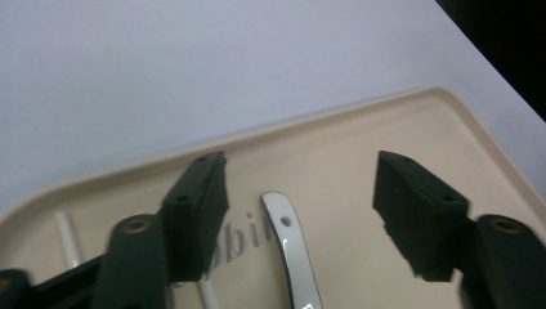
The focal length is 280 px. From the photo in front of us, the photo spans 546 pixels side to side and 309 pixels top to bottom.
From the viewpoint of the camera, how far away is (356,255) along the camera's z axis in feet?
0.542

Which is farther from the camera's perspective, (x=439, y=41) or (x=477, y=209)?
(x=439, y=41)

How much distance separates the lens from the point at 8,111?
129 millimetres

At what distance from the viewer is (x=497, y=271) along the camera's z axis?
0.051 metres

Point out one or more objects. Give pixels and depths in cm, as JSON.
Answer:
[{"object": "spoon handle", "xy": [292, 249], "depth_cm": 13.7}]

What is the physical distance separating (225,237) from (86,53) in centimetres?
13.1

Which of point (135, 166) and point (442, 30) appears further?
point (442, 30)

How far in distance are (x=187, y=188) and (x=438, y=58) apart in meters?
0.391

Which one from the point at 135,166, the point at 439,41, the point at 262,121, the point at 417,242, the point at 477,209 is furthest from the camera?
the point at 439,41

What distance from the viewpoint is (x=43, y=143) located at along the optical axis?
0.128 meters

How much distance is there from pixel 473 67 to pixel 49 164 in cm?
48.5

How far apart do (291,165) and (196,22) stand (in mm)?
129

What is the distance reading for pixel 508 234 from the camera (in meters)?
0.060

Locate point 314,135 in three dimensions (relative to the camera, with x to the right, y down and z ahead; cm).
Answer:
(2.9, -1.3, 19.7)

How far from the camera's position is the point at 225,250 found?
0.135 metres

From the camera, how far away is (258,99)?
0.195 meters

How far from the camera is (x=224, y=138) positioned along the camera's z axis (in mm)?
170

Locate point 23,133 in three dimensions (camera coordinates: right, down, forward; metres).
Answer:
(-0.114, -0.010, 0.127)
